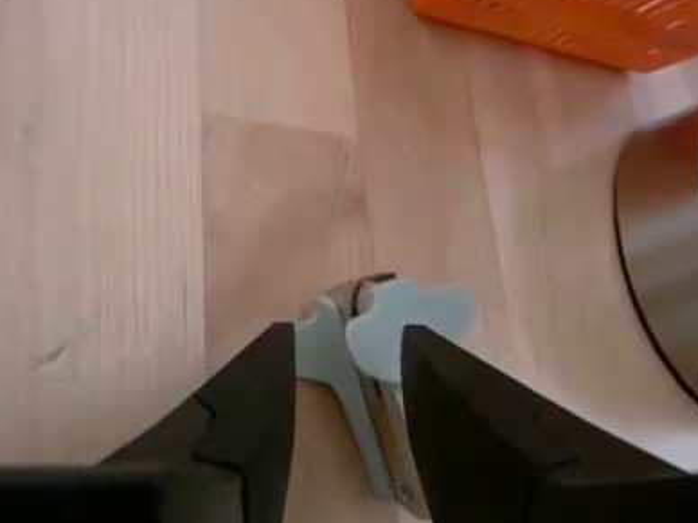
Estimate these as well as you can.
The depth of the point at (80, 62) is 130 millimeters.
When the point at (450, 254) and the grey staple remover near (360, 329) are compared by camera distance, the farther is the point at (450, 254).
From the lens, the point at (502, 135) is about 203 millimeters away.
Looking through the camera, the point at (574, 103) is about 230 millimeters away.
